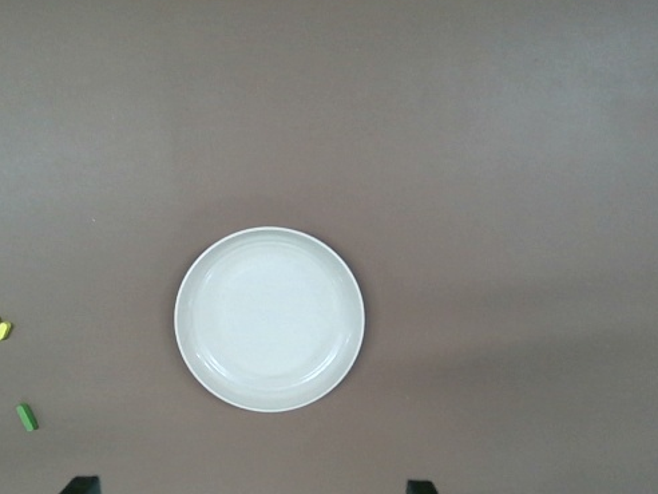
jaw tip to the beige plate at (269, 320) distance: 15.8 inches
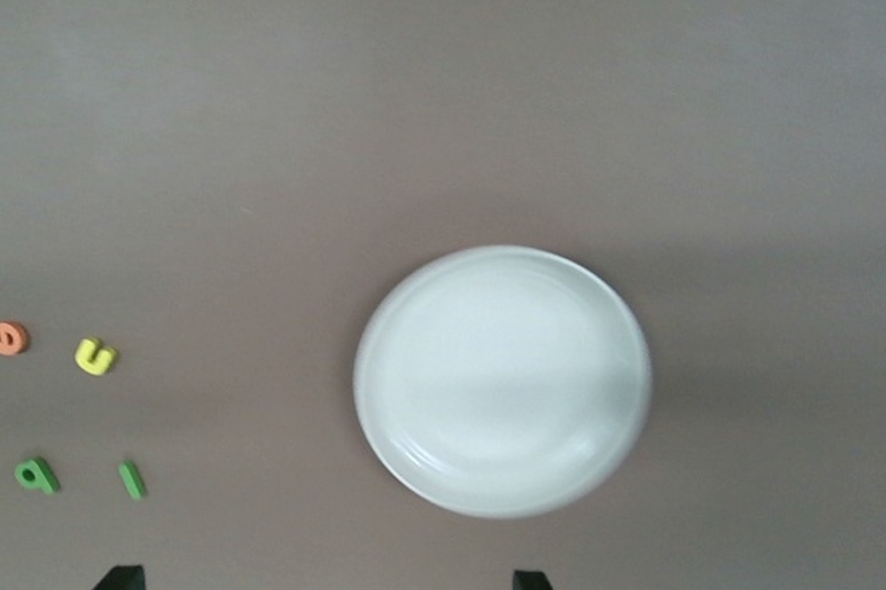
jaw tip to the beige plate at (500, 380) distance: 12.0 inches
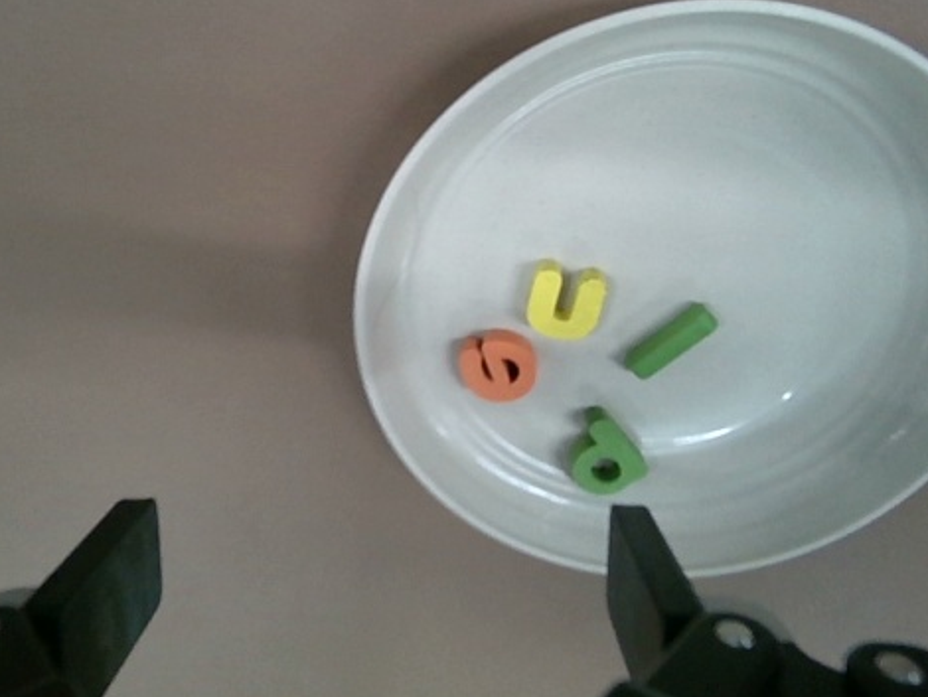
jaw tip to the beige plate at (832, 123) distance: 6.5 inches
